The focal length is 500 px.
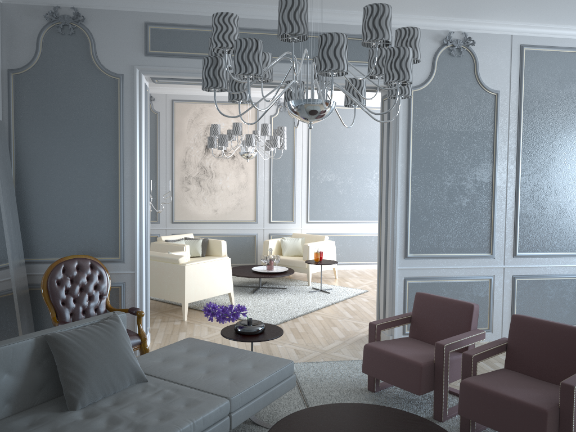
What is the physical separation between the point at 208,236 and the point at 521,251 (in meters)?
4.56

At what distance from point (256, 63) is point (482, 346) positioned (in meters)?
2.01

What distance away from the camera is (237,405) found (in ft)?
7.78

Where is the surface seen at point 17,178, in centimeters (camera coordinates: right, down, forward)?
(-202, -21, 372)

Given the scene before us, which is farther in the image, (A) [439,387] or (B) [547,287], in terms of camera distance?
(B) [547,287]

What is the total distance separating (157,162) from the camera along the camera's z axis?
24.2 ft

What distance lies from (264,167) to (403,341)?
15.6ft

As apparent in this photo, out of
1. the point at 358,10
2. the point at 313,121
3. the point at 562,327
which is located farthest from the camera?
the point at 358,10

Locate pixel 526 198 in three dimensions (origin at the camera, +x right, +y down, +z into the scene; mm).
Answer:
(2091, -74, 4369)

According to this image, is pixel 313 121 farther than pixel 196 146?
No

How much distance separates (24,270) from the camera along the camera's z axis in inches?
143

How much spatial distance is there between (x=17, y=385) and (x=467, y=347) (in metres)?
2.48

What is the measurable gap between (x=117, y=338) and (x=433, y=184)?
2.87 meters

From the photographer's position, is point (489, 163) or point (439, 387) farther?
point (489, 163)

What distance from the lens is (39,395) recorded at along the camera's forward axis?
7.39 ft

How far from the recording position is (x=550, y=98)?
4.36m

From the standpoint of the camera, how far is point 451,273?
4295 mm

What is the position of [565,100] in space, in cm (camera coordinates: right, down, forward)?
(244, -94, 438)

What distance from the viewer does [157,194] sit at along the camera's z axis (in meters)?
7.42

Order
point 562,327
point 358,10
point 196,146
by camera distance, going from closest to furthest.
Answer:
point 562,327 < point 358,10 < point 196,146

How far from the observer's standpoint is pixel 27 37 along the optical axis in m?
3.69

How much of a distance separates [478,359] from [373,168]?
5.41m

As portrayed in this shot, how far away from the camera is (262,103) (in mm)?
7599
